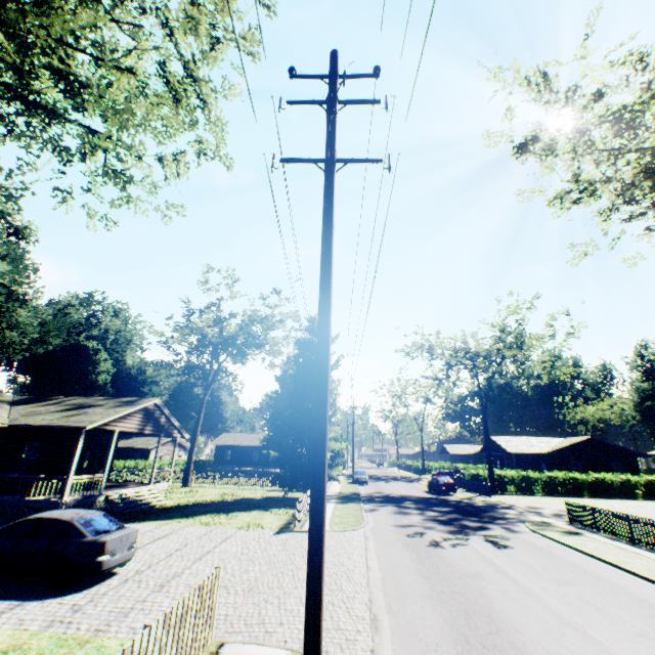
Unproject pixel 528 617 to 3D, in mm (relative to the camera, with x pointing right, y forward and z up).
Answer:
(4819, 7848, -6953)

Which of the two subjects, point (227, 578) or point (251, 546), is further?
point (251, 546)

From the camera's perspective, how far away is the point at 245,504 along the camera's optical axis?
23.1m

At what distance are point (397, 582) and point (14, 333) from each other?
3214cm

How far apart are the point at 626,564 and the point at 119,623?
16.3m

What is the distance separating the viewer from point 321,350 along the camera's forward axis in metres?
4.85

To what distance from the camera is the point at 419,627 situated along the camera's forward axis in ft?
23.6

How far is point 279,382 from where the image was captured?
193 feet

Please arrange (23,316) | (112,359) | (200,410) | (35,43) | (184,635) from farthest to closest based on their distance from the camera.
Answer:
(112,359), (200,410), (23,316), (35,43), (184,635)

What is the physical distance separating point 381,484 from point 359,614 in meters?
37.6

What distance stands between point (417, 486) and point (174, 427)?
30.5m

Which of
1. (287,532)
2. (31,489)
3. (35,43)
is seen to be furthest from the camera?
(31,489)

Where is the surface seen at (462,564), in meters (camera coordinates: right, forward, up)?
(4.78, 11.62, -8.41)

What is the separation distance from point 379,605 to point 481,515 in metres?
17.1

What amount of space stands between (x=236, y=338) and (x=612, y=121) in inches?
1395

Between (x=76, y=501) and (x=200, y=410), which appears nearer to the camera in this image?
(x=76, y=501)

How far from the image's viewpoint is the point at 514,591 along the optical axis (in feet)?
30.9

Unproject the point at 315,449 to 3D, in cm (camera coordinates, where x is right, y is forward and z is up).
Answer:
(-16, 437, -163)

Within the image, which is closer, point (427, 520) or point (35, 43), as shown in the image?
point (35, 43)

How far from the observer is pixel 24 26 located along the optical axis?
735cm

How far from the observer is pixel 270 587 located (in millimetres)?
9055

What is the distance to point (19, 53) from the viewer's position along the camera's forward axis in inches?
319

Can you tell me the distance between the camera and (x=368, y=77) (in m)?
7.39
